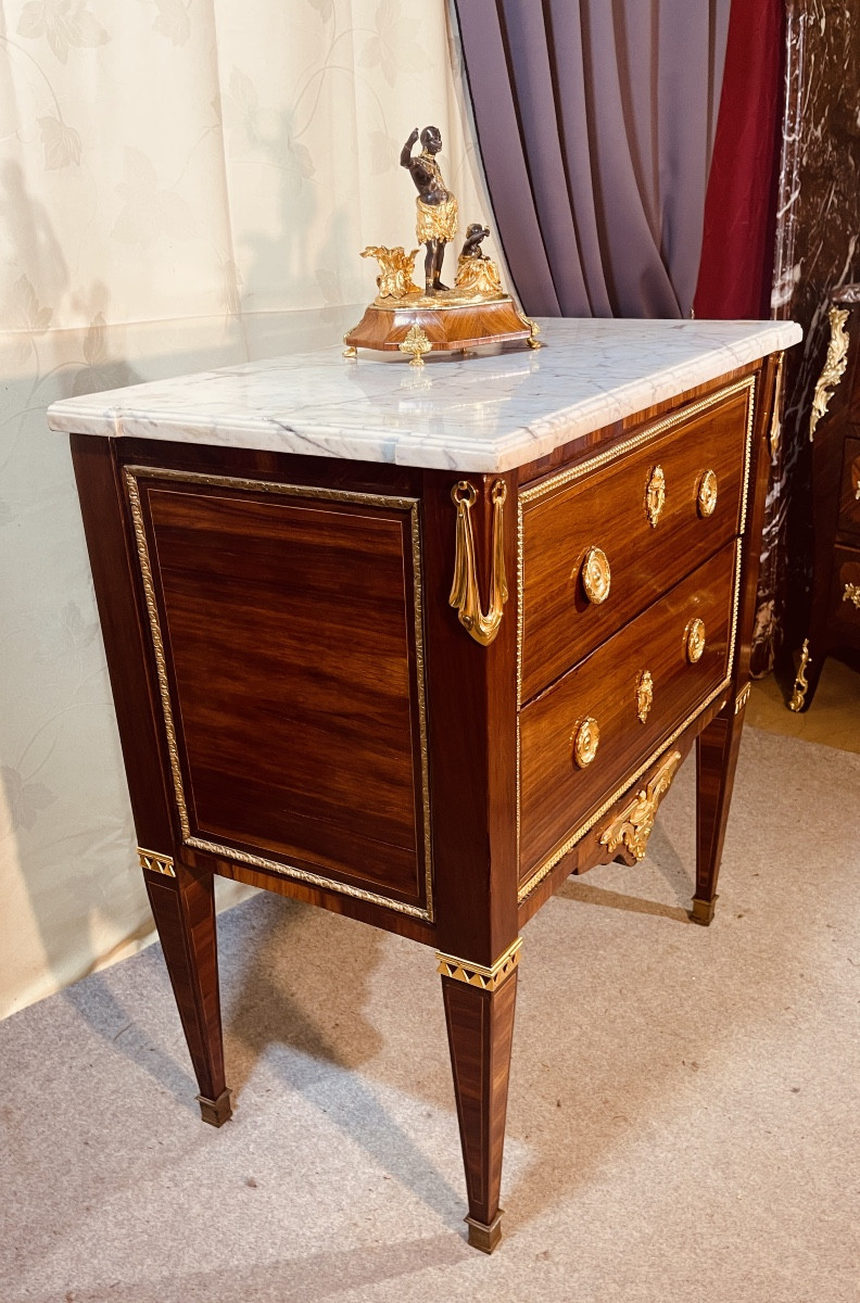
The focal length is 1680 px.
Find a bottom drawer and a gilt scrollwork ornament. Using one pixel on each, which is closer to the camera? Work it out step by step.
Bottom drawer: pixel (621, 708), depth: about 209.4 cm
Gilt scrollwork ornament: pixel (470, 566), depth: about 169.3 cm
Compare the depths: 169.3 < 209.4
Answer: gilt scrollwork ornament
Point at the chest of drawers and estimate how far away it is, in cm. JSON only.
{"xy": [428, 641], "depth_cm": 177.7}
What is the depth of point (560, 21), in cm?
270.4
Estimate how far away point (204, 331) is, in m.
2.522
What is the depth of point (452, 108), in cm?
279.3
